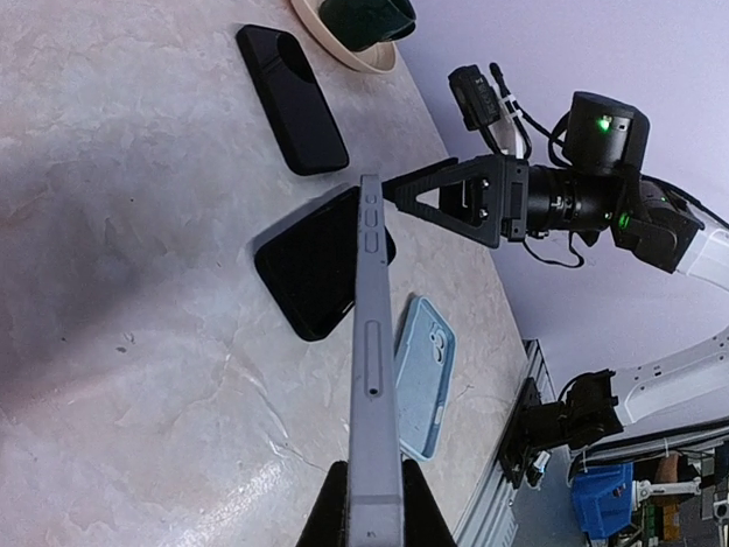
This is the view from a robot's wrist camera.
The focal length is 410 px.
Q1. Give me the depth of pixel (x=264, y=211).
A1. 28.2 cm

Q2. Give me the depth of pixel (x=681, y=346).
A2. 57.1 cm

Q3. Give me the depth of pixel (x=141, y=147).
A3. 21.5 cm

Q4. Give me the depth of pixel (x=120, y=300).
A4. 18.4 cm

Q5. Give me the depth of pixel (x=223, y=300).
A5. 23.6 cm

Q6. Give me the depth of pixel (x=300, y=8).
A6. 37.7 cm

